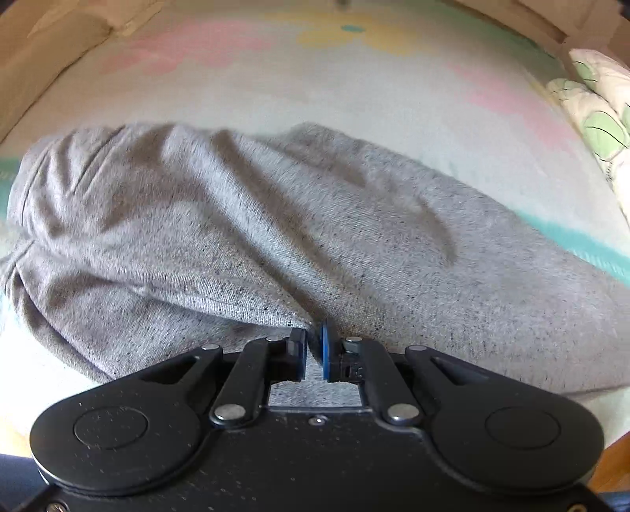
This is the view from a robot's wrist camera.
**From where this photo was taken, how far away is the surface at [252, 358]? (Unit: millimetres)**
89

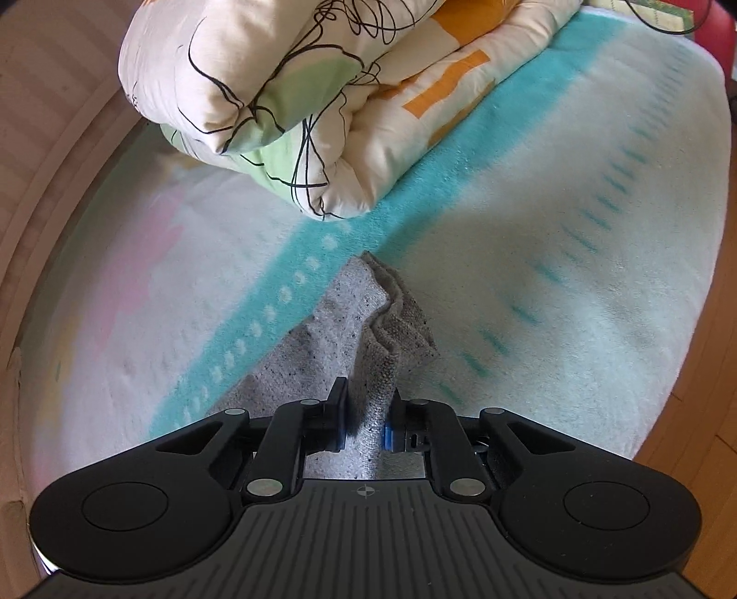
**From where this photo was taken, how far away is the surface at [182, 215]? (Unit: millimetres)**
423

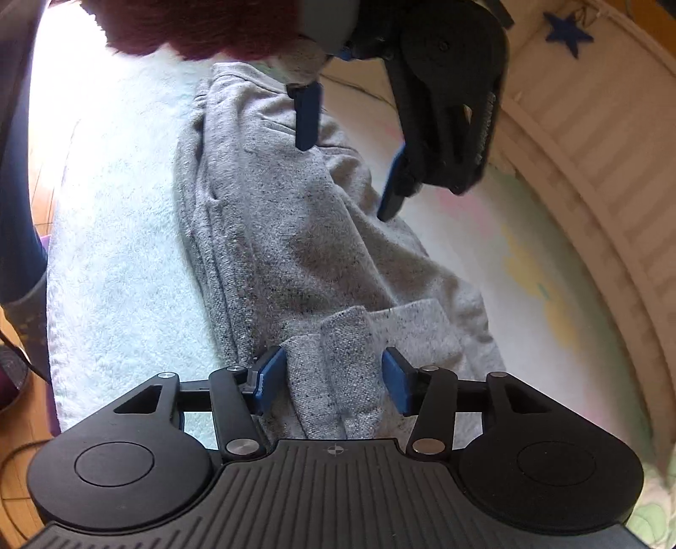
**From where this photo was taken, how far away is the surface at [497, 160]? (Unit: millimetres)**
1014

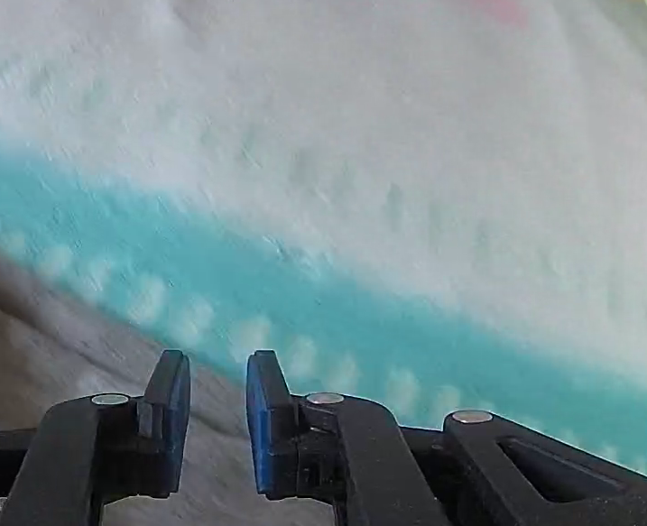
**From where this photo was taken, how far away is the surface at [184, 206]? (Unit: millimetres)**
233

